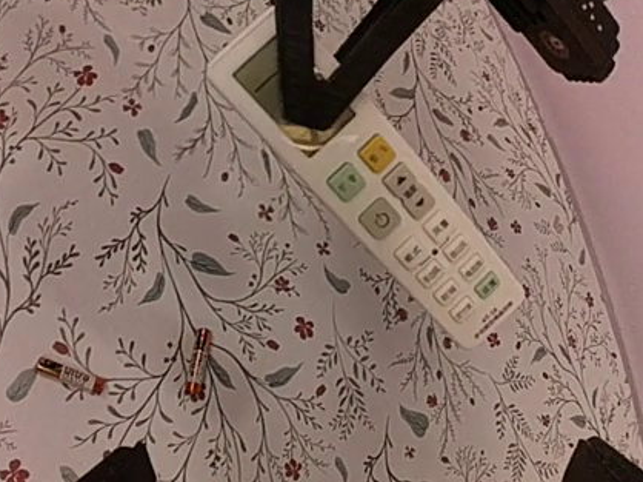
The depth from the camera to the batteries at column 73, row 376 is 290 millimetres.
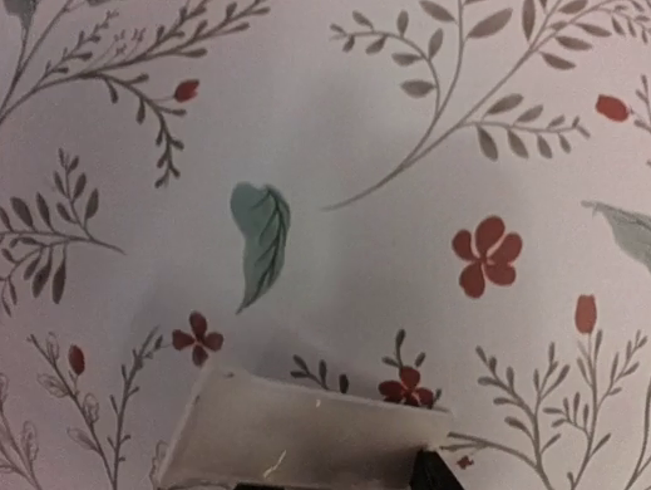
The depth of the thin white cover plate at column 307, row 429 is 91 millimetres.
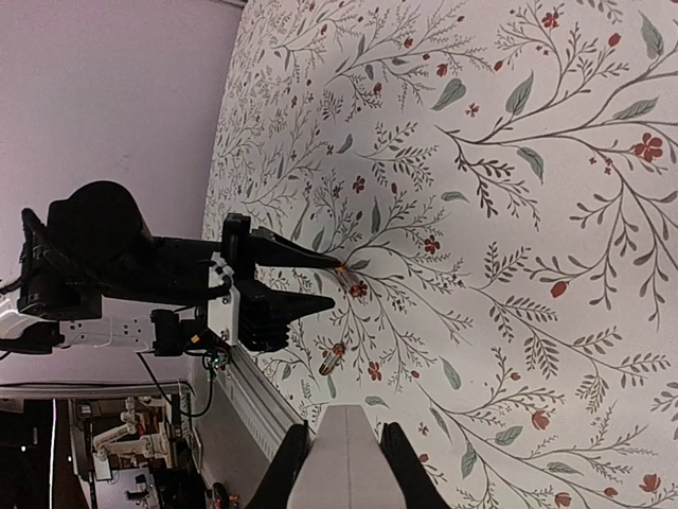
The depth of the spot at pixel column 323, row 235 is 378 millimetres.
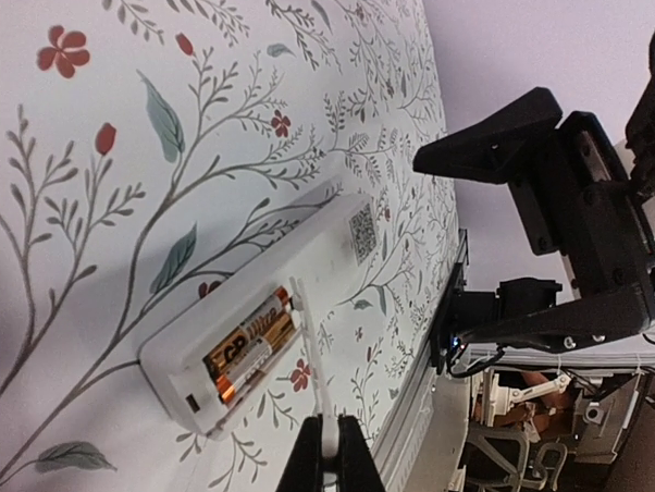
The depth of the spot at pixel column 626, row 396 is 564 millimetres.
